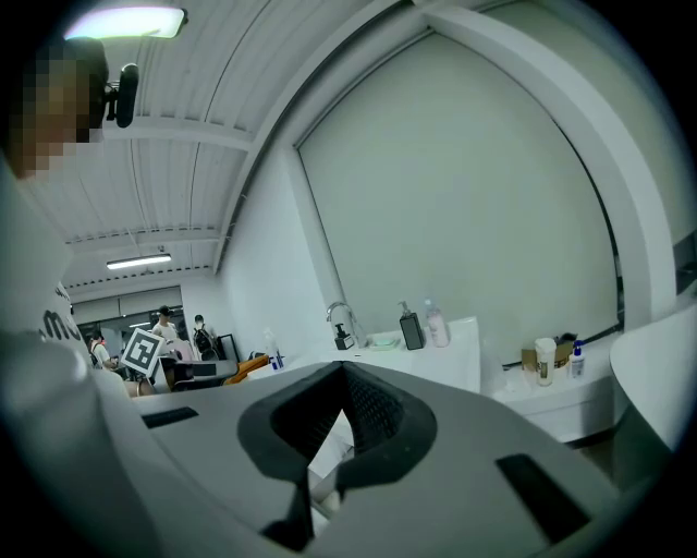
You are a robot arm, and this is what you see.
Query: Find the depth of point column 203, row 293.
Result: Looks like 3.166 m.
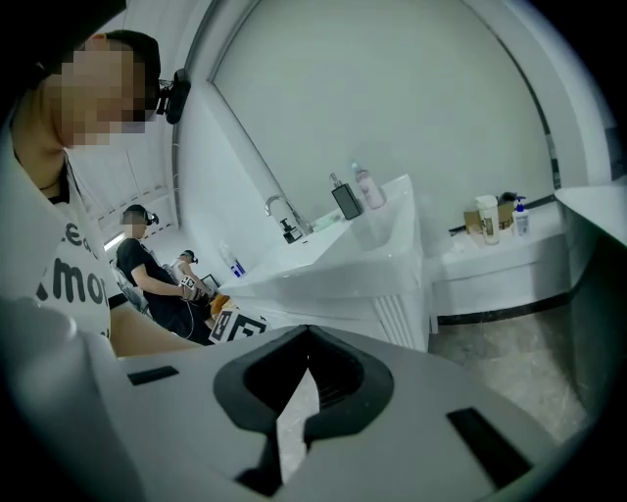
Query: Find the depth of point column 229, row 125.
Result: Looks like 0.818 m.
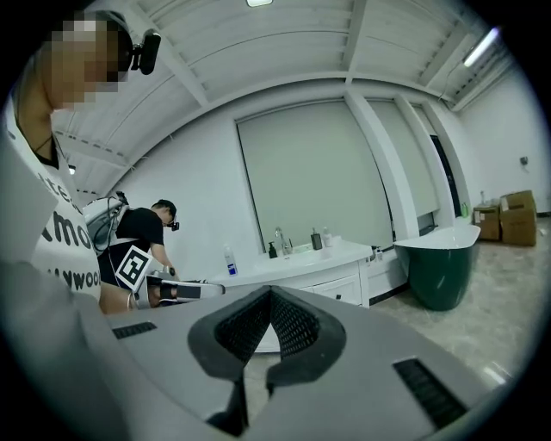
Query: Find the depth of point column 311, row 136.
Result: Looks like 1.328 m.
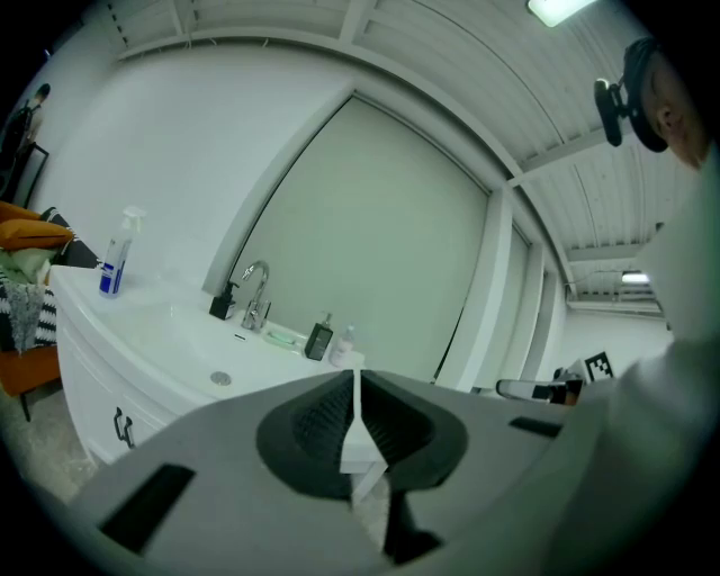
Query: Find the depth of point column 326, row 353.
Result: Looks like 0.681 m.
